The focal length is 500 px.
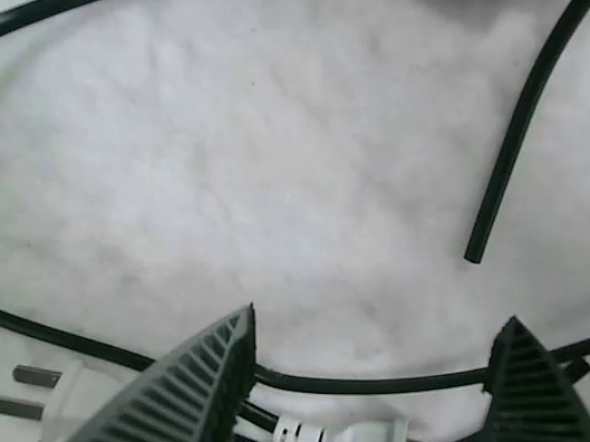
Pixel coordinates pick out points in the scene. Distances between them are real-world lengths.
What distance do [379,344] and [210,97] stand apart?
85mm

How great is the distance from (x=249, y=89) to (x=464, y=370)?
0.099 meters

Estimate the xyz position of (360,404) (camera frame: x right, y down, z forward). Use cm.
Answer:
(1.9, 5.4, 14.9)

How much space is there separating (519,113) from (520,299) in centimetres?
5.0

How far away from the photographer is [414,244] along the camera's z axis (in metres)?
0.141

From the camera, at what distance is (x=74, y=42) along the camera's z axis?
0.141 m

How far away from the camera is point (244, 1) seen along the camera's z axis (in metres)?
0.136

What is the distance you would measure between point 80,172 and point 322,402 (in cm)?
9.9

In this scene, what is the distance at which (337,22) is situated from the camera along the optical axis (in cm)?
13.4

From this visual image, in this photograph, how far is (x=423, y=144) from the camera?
5.38 inches

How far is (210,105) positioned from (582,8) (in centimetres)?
9.7

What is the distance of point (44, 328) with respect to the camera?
15.3 centimetres

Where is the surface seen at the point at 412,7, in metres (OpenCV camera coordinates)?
(0.030, -0.055, 0.132)

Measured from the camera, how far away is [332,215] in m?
0.142

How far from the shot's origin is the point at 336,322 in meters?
0.146

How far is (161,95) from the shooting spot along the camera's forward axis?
0.141 metres

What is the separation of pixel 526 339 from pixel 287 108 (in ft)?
0.269

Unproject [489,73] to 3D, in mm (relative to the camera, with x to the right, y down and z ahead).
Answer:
(50, -38, 132)
